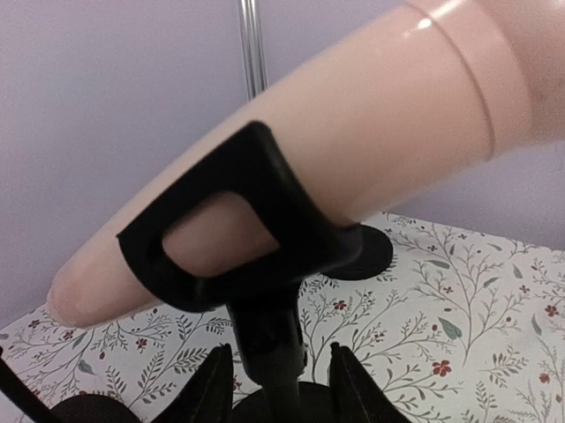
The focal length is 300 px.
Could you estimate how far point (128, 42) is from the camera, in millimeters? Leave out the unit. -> 383
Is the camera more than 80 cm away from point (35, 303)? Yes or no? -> no
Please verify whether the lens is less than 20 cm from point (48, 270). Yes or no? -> no
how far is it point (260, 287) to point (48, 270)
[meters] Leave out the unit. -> 0.445
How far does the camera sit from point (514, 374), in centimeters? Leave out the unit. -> 17.9
